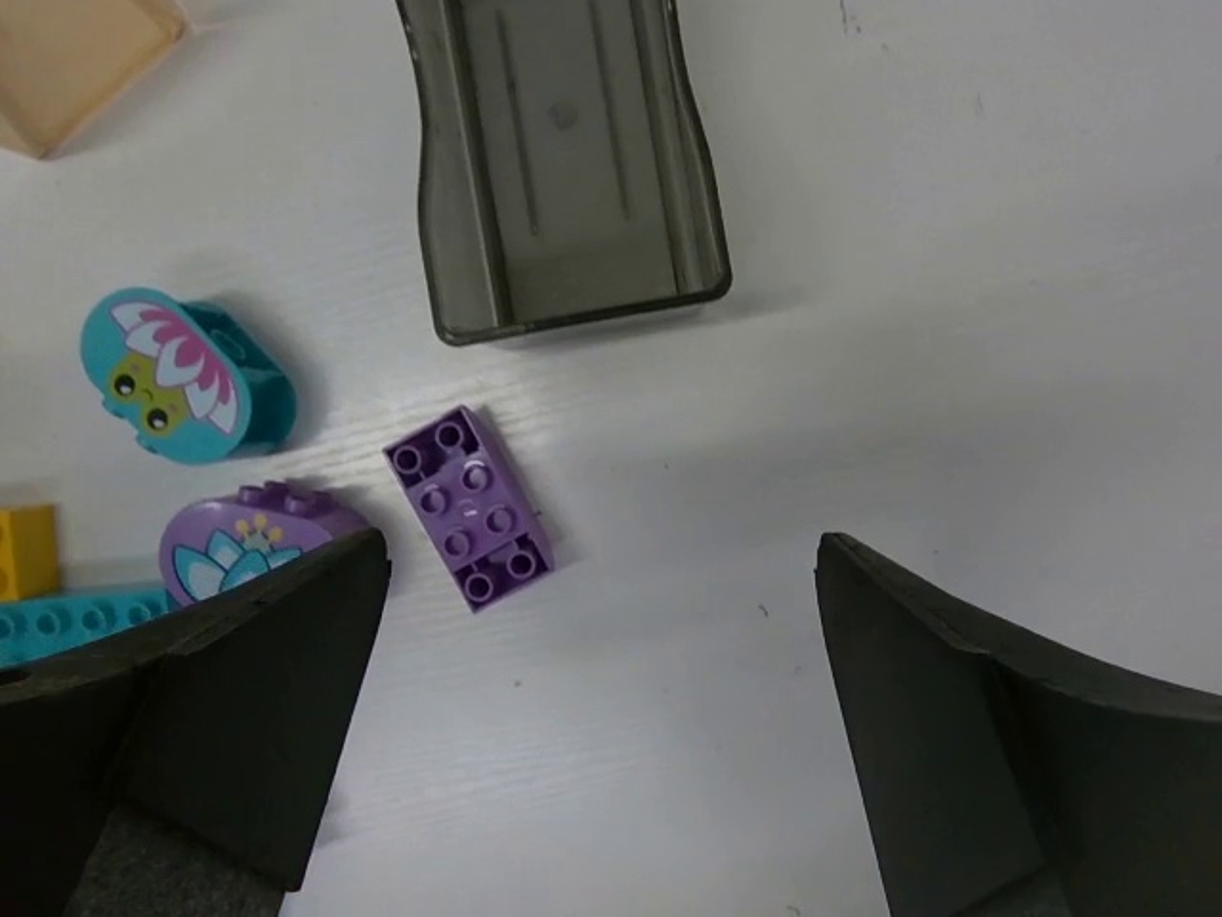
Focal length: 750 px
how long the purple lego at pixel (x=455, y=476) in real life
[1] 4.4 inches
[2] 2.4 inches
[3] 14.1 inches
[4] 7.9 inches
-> [2]
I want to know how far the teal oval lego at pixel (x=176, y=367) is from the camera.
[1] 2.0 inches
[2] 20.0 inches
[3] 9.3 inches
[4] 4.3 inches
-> [3]
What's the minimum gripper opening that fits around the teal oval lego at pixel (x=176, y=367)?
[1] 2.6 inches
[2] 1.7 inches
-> [1]
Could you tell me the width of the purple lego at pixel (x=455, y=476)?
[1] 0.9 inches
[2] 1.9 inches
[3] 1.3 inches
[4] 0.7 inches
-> [3]
